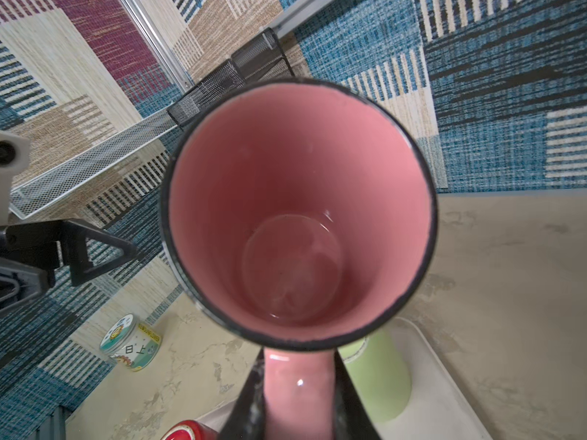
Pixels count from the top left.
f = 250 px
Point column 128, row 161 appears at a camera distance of 676 mm.
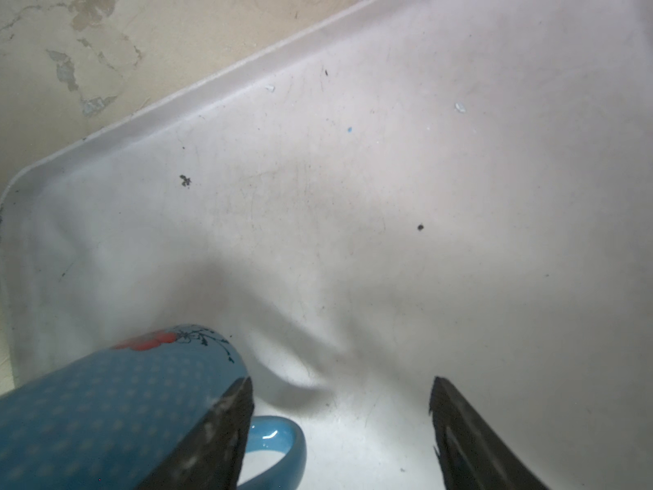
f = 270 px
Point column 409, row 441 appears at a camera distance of 134 mm.
